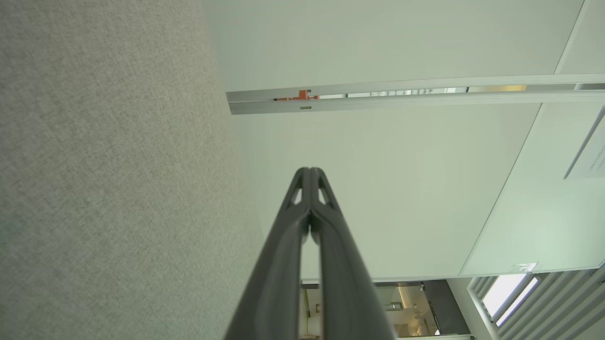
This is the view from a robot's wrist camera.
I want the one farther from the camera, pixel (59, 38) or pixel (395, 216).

pixel (395, 216)

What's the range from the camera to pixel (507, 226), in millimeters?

944

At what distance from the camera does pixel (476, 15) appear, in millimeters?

564

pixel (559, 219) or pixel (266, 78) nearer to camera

pixel (266, 78)

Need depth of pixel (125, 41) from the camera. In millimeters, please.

176

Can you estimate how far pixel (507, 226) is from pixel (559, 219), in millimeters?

212

